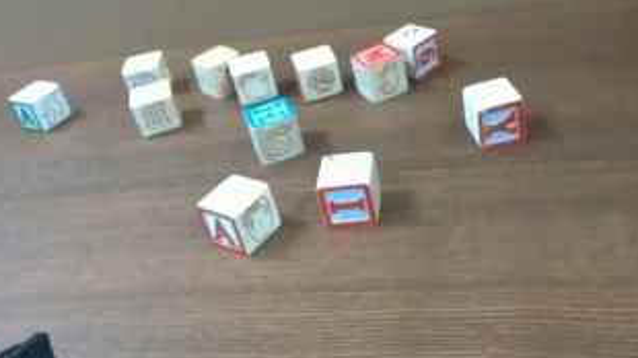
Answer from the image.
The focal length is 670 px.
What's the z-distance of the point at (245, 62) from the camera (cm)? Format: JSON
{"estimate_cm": 51.0}
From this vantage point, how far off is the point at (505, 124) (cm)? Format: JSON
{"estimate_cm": 39.6}
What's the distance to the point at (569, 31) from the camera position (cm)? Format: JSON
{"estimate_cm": 50.2}
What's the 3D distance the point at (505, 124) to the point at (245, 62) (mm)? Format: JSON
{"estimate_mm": 210}
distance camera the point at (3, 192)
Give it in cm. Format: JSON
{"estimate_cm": 49.7}
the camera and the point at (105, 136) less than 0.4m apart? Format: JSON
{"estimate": false}
